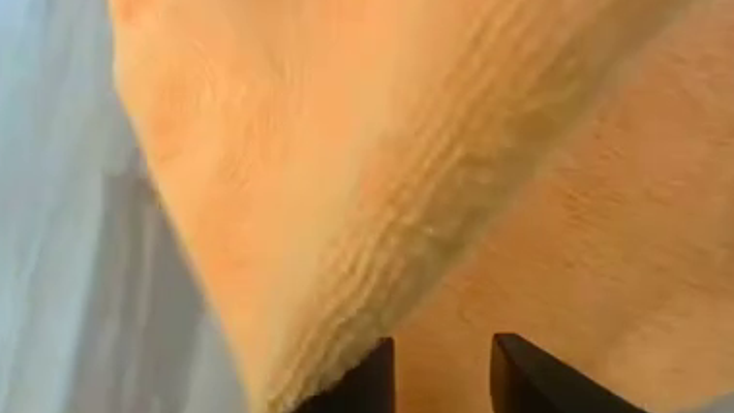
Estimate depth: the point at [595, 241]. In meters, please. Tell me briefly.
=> 0.126 metres or so.
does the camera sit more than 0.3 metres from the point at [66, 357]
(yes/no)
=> no
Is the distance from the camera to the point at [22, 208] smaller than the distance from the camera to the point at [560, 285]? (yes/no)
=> no
